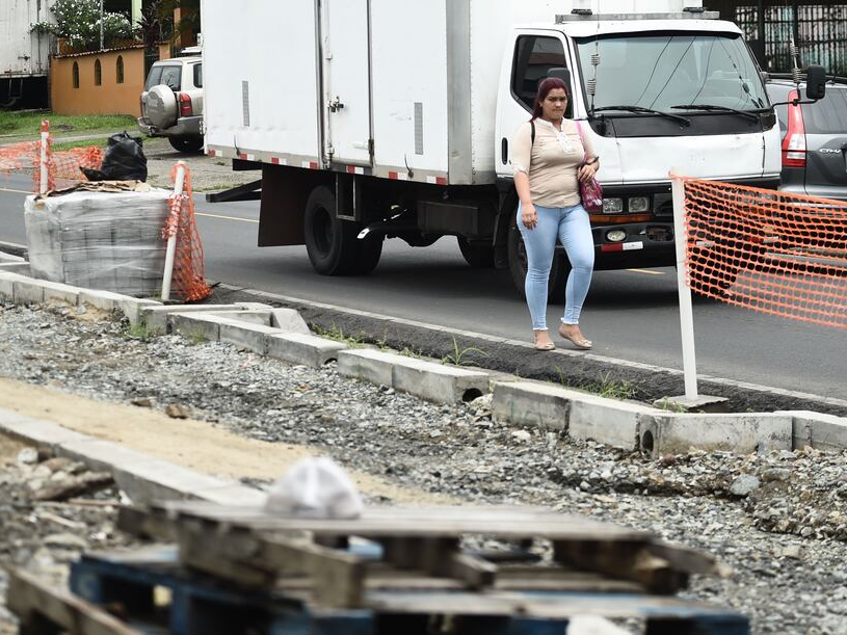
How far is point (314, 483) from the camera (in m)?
9.031
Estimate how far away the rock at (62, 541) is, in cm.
1181.2
